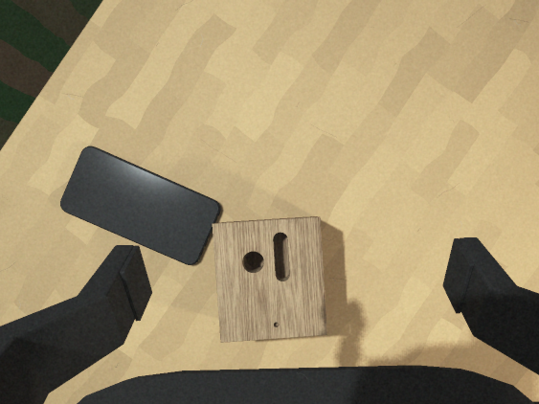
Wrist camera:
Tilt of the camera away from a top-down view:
3°
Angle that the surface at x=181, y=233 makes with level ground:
0°
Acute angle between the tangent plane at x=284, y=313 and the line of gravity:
90°
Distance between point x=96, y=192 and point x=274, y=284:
21 cm
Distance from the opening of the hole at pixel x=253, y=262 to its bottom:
3 cm
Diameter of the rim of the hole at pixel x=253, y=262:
2 cm
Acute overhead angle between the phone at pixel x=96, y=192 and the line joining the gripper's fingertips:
25°
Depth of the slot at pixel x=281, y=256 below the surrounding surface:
2 cm
